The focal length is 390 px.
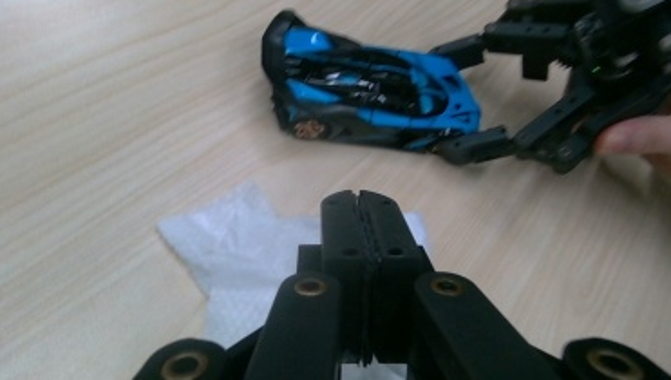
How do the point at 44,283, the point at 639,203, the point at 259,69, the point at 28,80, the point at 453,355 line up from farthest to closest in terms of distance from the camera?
the point at 639,203 → the point at 259,69 → the point at 28,80 → the point at 44,283 → the point at 453,355

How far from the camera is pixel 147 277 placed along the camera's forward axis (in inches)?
6.78

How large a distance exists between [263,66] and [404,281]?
0.522 feet

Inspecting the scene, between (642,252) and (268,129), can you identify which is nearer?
(268,129)

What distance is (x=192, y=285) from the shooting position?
178 mm

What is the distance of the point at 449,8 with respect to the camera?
33.9cm

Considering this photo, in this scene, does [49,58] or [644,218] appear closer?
[49,58]

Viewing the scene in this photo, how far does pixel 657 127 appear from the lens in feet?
0.712

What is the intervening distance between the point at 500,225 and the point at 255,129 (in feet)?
0.541

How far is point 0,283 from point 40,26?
0.139 metres

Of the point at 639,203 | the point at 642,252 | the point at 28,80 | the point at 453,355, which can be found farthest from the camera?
the point at 639,203

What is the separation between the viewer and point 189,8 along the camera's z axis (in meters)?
0.245

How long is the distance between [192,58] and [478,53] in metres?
0.188

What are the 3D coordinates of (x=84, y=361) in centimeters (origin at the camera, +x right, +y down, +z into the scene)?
(-10.2, 6.9, 15.1)

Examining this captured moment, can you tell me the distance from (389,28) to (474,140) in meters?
0.121

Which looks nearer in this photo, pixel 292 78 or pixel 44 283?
pixel 44 283

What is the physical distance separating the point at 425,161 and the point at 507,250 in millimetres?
75

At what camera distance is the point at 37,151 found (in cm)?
17.9

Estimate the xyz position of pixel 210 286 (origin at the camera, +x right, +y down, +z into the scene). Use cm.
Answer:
(-5.8, 4.5, 18.0)

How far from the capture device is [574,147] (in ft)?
0.709

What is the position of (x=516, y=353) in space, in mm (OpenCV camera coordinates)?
(25, 23, 55)

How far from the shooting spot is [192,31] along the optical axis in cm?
23.8

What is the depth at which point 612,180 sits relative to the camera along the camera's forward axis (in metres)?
0.314
